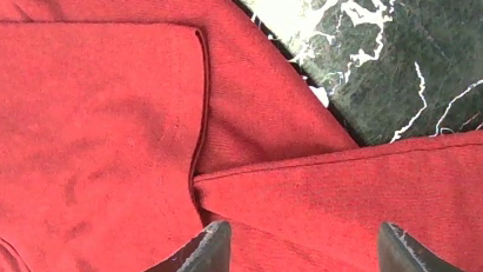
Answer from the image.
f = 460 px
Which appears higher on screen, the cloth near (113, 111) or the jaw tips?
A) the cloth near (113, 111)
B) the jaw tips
A
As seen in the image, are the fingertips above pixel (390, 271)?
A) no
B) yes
B
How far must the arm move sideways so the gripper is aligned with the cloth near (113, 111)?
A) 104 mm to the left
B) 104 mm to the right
A
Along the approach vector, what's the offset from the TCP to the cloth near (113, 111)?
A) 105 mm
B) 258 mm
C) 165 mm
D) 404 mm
A
